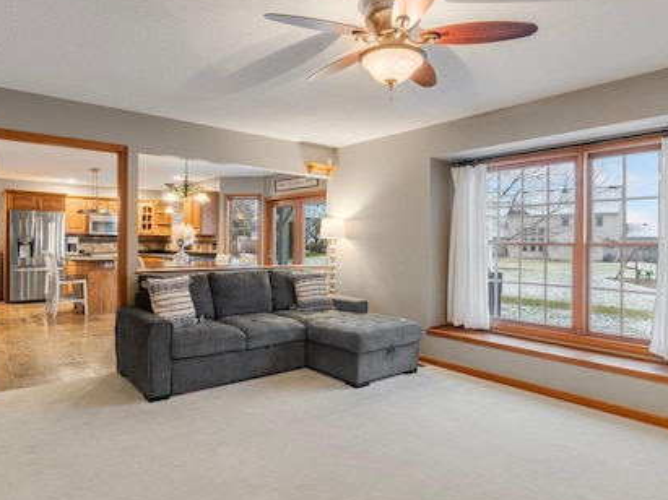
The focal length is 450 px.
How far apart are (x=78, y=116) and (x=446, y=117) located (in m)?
3.47

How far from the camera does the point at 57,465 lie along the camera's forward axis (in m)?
2.46

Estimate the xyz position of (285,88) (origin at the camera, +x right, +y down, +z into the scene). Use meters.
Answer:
(-0.41, -1.32, 3.64)

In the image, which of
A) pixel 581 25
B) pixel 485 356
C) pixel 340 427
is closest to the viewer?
pixel 581 25

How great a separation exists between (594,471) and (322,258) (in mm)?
4864

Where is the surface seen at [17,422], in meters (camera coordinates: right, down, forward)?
(-2.18, 1.19, 3.02)

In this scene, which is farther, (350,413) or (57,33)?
(350,413)

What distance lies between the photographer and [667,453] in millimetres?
2842

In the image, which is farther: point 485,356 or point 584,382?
point 485,356

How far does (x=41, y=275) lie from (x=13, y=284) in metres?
0.48

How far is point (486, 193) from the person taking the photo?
4.83 m

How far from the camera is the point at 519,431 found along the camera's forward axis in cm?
312

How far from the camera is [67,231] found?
9.27 meters

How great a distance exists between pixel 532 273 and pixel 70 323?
20.5 feet

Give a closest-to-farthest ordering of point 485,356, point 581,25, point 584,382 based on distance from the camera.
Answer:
point 581,25 → point 584,382 → point 485,356

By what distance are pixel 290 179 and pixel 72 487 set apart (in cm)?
551

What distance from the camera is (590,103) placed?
3.67 m

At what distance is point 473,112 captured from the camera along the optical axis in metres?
4.36

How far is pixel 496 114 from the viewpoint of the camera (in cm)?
428

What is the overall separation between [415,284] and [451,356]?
33.6 inches

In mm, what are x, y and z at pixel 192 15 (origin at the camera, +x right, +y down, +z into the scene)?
(-790, -1303, 2452)

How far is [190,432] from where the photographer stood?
293 centimetres

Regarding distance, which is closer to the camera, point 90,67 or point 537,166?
point 90,67
